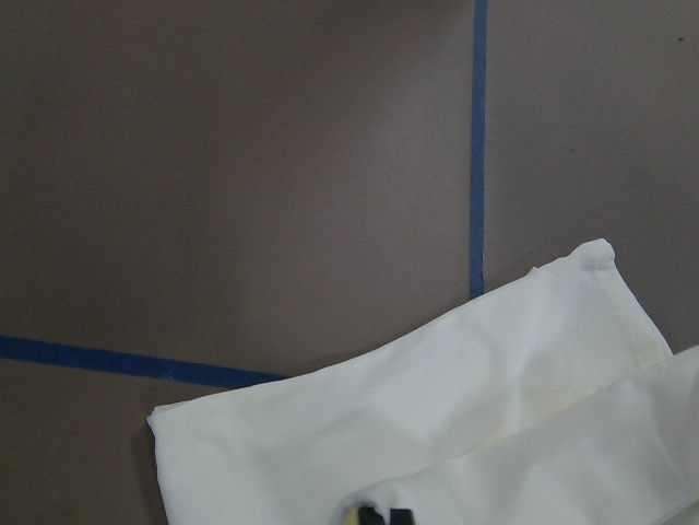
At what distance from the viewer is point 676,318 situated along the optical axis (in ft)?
1.12

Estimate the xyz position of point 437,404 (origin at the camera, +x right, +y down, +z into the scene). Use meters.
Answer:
(0.047, 0.074, 0.273)

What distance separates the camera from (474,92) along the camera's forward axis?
354 mm

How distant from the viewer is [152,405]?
243 mm

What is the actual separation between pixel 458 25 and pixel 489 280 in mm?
191

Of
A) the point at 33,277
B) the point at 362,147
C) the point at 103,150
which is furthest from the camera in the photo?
the point at 362,147

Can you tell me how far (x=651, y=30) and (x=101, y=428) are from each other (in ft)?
1.62

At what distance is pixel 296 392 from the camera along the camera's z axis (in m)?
0.26

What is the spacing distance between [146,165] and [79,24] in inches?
3.84

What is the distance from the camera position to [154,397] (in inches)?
9.64

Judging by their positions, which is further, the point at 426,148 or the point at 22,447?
the point at 426,148

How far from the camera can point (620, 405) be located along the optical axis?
0.931 ft

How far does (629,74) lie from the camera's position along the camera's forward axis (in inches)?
15.68

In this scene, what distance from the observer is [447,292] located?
30.0 cm

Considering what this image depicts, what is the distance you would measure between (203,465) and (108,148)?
17.4cm

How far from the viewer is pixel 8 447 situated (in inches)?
8.88

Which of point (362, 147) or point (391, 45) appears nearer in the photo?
point (362, 147)

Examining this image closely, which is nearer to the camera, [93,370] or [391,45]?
[93,370]

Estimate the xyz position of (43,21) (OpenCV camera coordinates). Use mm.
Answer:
(-176, -140, 289)

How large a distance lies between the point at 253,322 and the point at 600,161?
0.890ft

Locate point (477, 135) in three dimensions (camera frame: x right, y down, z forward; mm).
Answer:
(86, -88, 343)

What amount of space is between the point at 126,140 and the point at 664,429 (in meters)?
0.34

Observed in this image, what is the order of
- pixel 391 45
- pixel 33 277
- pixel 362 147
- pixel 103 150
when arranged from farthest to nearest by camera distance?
pixel 391 45 → pixel 362 147 → pixel 103 150 → pixel 33 277
